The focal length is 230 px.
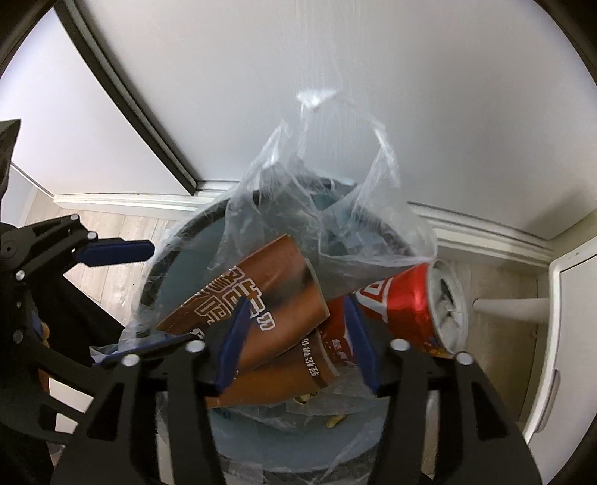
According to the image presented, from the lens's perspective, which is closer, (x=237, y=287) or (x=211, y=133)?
(x=237, y=287)

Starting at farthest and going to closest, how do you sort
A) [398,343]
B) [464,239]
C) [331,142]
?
[464,239] → [331,142] → [398,343]

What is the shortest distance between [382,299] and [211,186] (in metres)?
0.441

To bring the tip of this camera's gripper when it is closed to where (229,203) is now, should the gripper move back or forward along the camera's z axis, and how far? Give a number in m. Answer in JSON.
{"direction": "forward", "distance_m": 0.037}

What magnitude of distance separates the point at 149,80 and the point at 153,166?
220 mm

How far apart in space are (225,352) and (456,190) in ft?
1.314

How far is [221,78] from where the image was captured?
8.24 inches

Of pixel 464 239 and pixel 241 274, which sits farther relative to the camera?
pixel 464 239

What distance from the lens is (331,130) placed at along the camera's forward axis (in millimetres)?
271

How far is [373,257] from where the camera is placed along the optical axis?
0.146 meters

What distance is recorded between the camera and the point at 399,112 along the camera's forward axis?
0.214 metres

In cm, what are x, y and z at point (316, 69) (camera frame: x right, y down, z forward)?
(2.2, -18.6, 18.7)

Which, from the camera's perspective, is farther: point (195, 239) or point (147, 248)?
point (195, 239)

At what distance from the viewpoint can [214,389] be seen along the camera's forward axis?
6.0 centimetres

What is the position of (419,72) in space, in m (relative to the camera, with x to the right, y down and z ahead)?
(0.126, -0.175, 0.155)

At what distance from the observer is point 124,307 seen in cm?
62.5

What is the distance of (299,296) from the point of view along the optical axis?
5.48 inches

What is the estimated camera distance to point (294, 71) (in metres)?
0.194

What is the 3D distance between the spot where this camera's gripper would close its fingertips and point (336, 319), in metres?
0.025

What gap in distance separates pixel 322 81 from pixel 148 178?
453 mm

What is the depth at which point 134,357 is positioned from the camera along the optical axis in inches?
2.48

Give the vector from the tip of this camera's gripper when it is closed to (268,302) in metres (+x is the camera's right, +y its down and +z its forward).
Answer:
(-0.018, -0.001, 0.011)

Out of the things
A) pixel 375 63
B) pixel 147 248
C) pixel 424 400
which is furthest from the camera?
pixel 375 63

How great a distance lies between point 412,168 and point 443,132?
0.282 ft

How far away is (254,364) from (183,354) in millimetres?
77

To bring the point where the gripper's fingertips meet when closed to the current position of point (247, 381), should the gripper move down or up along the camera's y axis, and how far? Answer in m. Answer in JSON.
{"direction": "down", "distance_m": 0.057}

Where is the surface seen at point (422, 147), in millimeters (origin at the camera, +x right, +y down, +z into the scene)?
(171, -132, 253)
